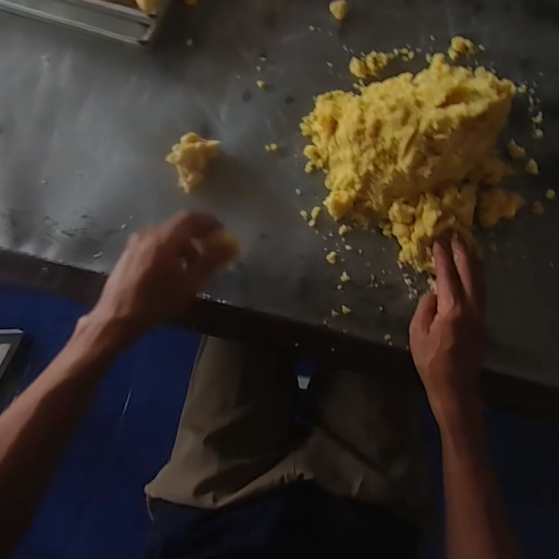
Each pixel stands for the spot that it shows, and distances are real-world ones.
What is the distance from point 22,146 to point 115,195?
0.454 ft

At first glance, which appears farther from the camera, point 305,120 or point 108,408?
point 108,408

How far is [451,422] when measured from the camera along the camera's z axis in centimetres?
37.3

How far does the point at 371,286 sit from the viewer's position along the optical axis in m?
0.44

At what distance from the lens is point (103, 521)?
1.14 meters

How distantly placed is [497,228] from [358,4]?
357 mm

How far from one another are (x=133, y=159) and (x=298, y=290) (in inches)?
10.29

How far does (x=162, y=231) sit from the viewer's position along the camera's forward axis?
0.36m

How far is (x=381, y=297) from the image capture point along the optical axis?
436mm

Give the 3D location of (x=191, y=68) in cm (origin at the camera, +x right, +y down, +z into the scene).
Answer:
(-11.5, -28.6, 48.5)

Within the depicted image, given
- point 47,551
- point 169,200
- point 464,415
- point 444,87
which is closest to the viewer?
point 444,87

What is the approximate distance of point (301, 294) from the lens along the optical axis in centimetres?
44.4

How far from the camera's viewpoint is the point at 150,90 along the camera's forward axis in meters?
0.49

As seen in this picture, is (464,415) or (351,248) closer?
(464,415)

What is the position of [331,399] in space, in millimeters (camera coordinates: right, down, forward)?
(77, 157, 547)

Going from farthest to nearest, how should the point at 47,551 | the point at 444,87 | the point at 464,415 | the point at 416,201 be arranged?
the point at 47,551 > the point at 416,201 > the point at 464,415 > the point at 444,87

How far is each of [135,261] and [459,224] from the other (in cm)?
34.8

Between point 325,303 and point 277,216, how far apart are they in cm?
11.7

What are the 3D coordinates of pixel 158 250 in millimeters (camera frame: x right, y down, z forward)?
(-107, -30, 359)

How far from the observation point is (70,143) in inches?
19.22

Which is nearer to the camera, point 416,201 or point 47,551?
point 416,201

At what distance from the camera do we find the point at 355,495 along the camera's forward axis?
1.565 feet

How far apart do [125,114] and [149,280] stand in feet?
0.86
